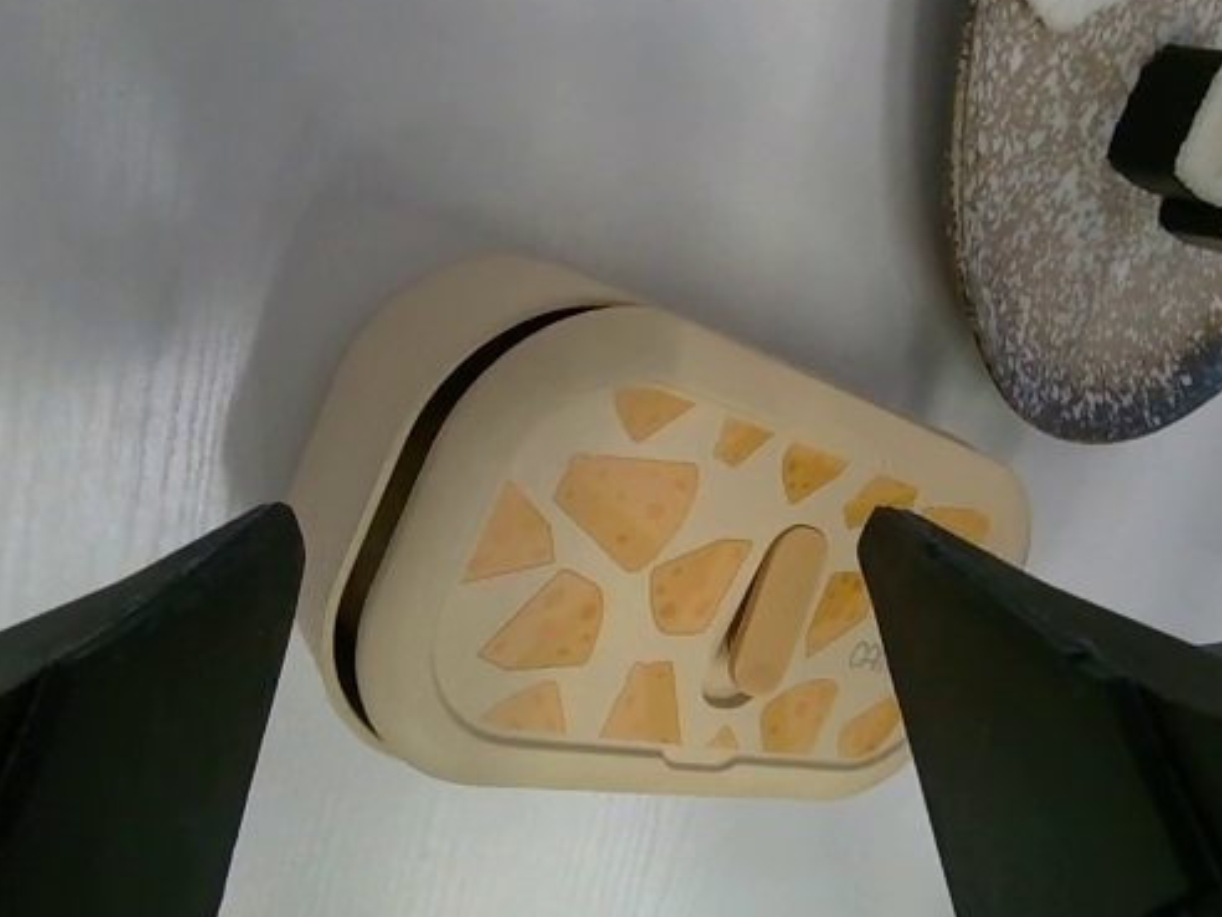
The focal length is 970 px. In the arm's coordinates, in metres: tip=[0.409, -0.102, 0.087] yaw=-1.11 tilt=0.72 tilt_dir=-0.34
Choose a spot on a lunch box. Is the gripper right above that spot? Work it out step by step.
Lunch box: at (582, 513)
Spot straight below the gripper: (509, 471)
Gap right in the picture ≈ 0.015 m
Gap up in the picture ≈ -0.012 m
Picture right, in the arm's axes = (cos(yaw), sin(yaw)) = (cos(-1.11), sin(-1.11)) = (0.445, -0.896)
Picture up, in the arm's axes = (-sin(yaw), cos(yaw)) = (0.896, 0.445)
Move = gap right * picture right + gap up * picture up = 0.015 * (0.445, -0.896) + (-0.012) * (0.896, 0.445) = (-0.004, -0.019) m
Target = tip + move = (0.409, -0.102) + (-0.004, -0.019) = (0.405, -0.121) m
Distance to move = sqrt((-0.004)^2 + (-0.019)^2) = 0.019 m
Lined up (within 0.02 m)? 0.019 < 0.02, so yes
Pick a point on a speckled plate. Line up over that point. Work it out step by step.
Speckled plate: at (1111, 326)
Spot straight below the gripper: (509, 471)
Gap right in the picture ≈ 0.253 m
Gap up in the picture ≈ -0.023 m (as if seen from straight overhead; perspective puts the point's pixel above the landing spot)
Picture right, in the arm's axes = (cos(yaw), sin(yaw)) = (cos(-1.11), sin(-1.11)) = (0.445, -0.896)
Picture up, in the arm's axes = (-sin(yaw), cos(yaw)) = (0.896, 0.445)
Move = gap right * picture right + gap up * picture up = 0.253 * (0.445, -0.896) + (-0.023) * (0.896, 0.445) = (0.092, -0.237) m
Target = tip + move = (0.409, -0.102) + (0.092, -0.237) = (0.501, -0.339) m
Distance to move = sqrt(0.092^2 + (-0.237)^2) = 0.254 m
Lined up before moving (within 0.02 m)? 0.254 >= 0.02, so no
